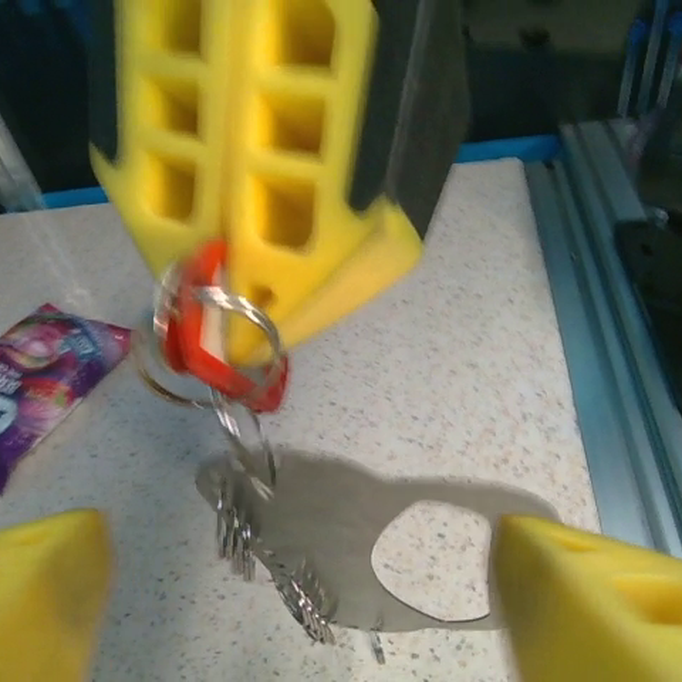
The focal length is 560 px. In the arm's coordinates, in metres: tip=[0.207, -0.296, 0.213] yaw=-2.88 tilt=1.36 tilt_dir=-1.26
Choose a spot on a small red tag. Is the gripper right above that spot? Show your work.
Small red tag: pixel (218, 345)
Where the gripper would land: below the image
Gap right in the image ≈ -0.006 m
Gap up in the image ≈ 0.016 m
Image right, in the arm's axes = (cos(yaw), sin(yaw)) = (cos(-2.88), sin(-2.88)) = (-0.966, -0.259)
Image up, in the arm's axes = (-sin(yaw), cos(yaw)) = (0.259, -0.966)
Move = gap right × image right + gap up × image up = -0.006 × (-0.966, -0.259) + 0.016 × (0.259, -0.966) = (0.010, -0.014) m
Goal = tip + move = (0.207, -0.296) + (0.010, -0.014) = (0.217, -0.310) m
Distance to move = √(0.010² + (-0.014)²) = 0.017 m
Lined up (within 0.02 m)? 0.017 < 0.02, so yes
